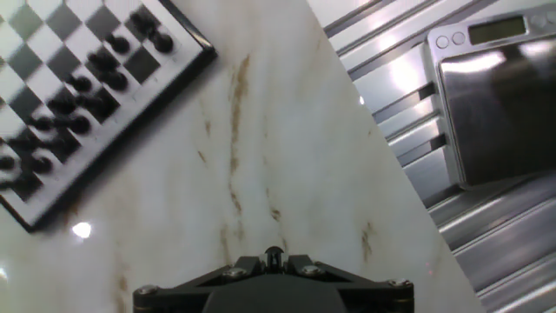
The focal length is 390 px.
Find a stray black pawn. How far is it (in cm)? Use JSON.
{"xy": [80, 83], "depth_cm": 30.7}
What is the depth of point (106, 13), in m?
0.309
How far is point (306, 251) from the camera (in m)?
0.320
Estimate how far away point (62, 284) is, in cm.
33.1
